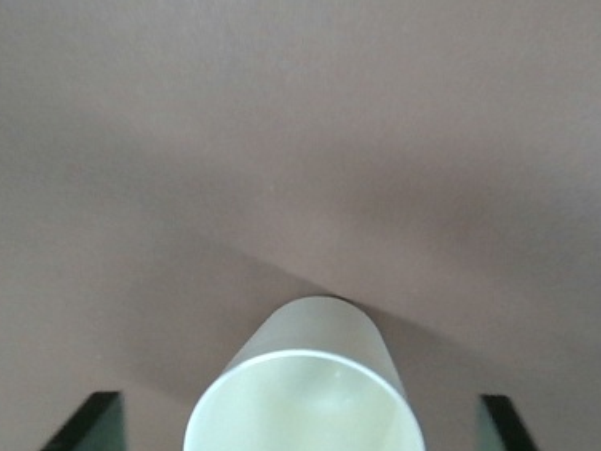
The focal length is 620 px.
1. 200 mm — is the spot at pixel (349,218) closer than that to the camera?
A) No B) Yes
A
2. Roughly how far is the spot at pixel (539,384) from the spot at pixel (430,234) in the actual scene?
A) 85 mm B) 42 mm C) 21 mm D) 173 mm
A
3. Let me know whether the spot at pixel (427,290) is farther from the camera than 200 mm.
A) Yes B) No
A
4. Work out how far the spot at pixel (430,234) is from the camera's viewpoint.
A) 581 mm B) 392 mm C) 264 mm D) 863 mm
C
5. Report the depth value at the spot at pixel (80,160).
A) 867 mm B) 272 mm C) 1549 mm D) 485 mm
B
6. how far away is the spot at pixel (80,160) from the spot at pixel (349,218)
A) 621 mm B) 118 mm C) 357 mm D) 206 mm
B
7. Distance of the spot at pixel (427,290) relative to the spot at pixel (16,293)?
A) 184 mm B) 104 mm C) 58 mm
A
